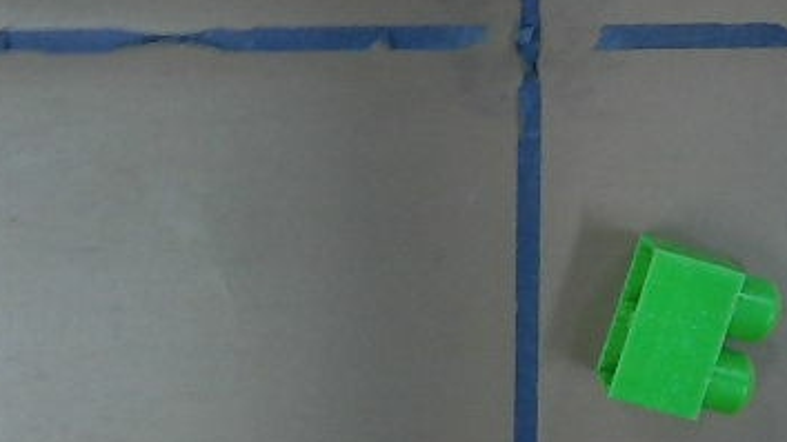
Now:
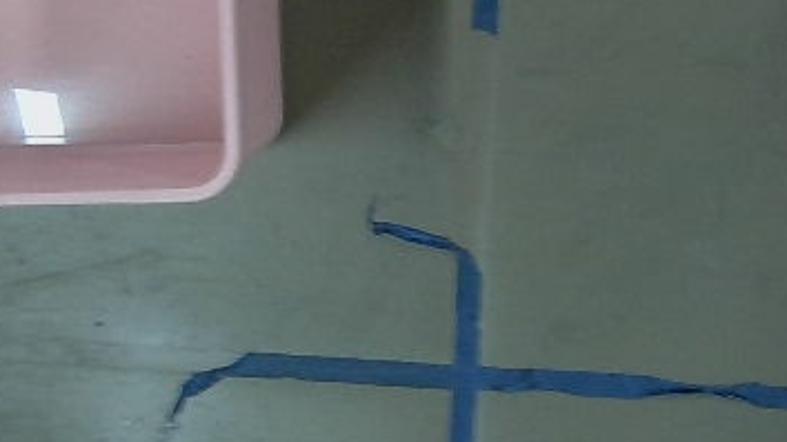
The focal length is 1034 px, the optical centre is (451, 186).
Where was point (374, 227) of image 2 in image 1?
out of view
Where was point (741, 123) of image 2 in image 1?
out of view
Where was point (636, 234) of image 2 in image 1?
out of view
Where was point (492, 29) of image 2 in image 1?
out of view
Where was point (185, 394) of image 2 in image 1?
out of view
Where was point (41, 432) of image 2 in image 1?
out of view
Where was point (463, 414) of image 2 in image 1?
out of view
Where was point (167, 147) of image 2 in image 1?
out of view
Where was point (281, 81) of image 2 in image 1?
out of view
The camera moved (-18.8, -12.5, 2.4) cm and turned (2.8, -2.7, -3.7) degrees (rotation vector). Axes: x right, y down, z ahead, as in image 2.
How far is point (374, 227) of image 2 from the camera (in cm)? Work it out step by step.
In image 1: out of view, so can't triangulate
Depth by eye ~ 40.0 cm
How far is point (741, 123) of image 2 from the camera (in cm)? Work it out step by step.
In image 1: out of view, so can't triangulate
Depth by eye ~ 38.9 cm
